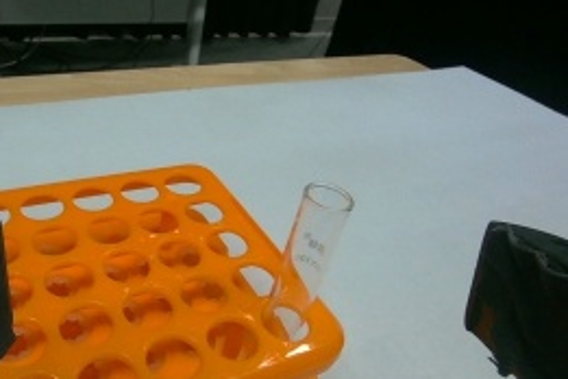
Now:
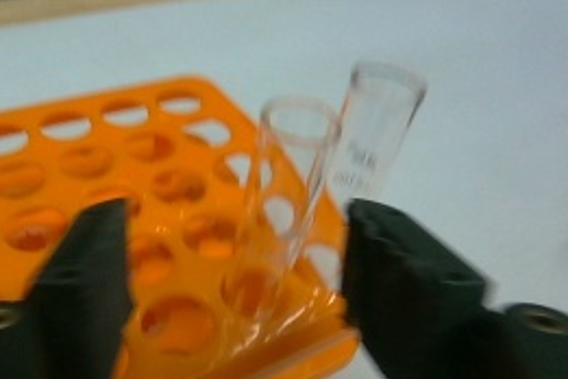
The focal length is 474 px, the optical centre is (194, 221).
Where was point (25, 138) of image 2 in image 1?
[60, 207]
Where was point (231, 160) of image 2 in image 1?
[222, 235]
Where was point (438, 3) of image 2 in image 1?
[411, 104]
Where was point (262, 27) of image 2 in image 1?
[257, 116]
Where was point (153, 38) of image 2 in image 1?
[163, 121]
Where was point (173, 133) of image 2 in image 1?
[177, 211]
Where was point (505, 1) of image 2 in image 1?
[470, 105]
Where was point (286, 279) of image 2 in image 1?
[260, 330]
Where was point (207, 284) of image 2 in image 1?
[197, 330]
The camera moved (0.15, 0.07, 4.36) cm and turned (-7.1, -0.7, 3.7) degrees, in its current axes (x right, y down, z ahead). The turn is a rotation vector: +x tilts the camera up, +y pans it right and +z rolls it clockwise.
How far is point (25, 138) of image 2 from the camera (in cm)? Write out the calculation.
Match in image 1: (60, 207)
Lens distortion: small
Without the rotation = (60, 207) rotated by (7.1, 0.7, -3.7) degrees = (62, 156)
Disparity in x = 62 − 25 = 37 px
Pixels from centre = 62 − 194 = -132 px
Depth = (focal length × move right − pixels from centre × move ahead) / disparity = (474 × 0.15 − (-132) × 4.36) / 37 = (71.1 − (-575.52)) / 37 = 646.62 / 37 = 17.5 cm
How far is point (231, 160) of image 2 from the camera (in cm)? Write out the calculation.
Match in image 1: (222, 235)
Lens distortion: small
Without the rotation = (222, 235) rotated by (7.1, 0.7, -3.7) degrees = (227, 174)
Disparity in y = 174 − 160 = 14 px
Pixels from centre = 174 − 221 = -47 px
Depth = (focal length × move down − pixels from centre × move ahead) / disparity = (474 × 0.07 − (-47) × 4.36) / 14 = (33.18 − (-204.92)) / 14 = 238.1 / 14 = 17.0 cm
